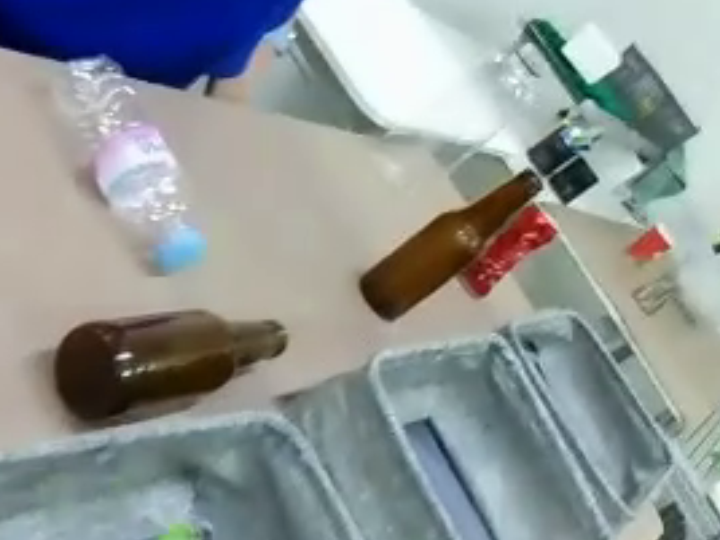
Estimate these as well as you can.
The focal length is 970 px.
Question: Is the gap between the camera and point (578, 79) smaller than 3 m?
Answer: yep

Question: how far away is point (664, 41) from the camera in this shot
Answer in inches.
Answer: 133.8 in

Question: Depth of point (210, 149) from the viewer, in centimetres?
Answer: 84.1 cm

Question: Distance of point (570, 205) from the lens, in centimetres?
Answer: 225.1 cm

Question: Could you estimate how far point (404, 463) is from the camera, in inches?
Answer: 21.9 in

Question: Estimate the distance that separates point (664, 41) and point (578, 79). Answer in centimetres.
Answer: 140.4 cm

